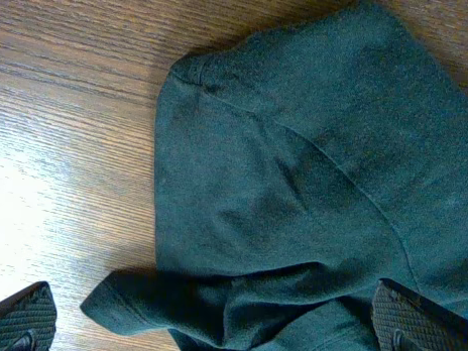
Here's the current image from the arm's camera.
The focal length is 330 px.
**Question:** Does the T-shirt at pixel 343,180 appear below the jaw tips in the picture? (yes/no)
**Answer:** No.

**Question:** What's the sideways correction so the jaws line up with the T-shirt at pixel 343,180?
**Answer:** Roughly 6.7 cm right for the T-shirt at pixel 343,180.

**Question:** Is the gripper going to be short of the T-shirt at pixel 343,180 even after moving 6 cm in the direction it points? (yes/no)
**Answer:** Yes

